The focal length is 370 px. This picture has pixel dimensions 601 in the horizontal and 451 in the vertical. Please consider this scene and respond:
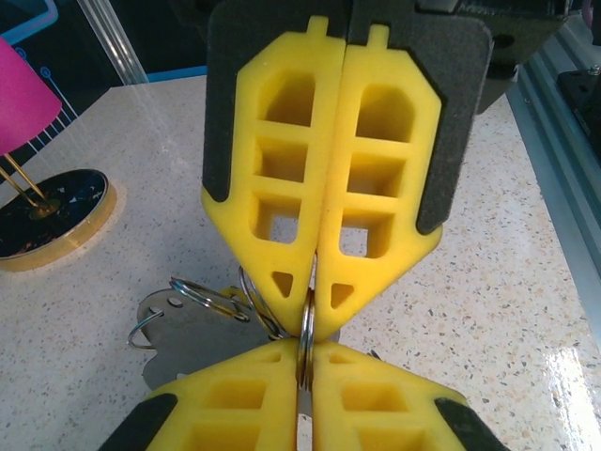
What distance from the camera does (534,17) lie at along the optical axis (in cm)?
8.4

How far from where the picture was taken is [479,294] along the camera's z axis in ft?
0.86

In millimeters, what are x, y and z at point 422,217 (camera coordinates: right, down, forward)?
(25, -2, 75)

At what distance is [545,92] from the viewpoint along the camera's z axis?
1.390ft

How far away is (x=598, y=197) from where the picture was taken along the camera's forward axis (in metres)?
0.30

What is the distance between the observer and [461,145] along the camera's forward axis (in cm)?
7.1

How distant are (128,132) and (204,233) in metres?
0.32

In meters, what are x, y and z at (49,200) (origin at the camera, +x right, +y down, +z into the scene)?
(-0.305, -0.030, 0.439)

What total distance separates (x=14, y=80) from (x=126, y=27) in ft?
1.87

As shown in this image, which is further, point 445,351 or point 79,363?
point 79,363

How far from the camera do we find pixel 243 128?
75mm

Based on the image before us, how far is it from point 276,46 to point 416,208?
43mm

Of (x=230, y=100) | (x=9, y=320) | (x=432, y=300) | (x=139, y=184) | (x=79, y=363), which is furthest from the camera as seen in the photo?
(x=139, y=184)

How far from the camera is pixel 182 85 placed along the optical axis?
2.205 ft

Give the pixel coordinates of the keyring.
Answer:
(306, 331)

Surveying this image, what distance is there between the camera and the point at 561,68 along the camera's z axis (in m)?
0.45

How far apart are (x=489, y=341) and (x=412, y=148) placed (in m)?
0.21

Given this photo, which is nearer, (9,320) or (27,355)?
(27,355)
